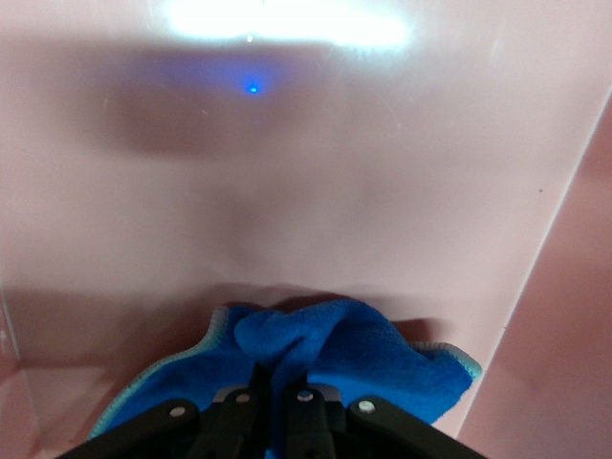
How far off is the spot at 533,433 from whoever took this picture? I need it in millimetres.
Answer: 157 millimetres
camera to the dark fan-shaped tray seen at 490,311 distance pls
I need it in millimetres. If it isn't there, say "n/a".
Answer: n/a
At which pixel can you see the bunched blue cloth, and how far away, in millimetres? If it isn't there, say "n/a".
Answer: 335,353, 138 millimetres
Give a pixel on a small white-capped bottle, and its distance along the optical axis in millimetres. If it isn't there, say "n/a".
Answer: n/a
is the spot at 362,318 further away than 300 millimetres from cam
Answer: No
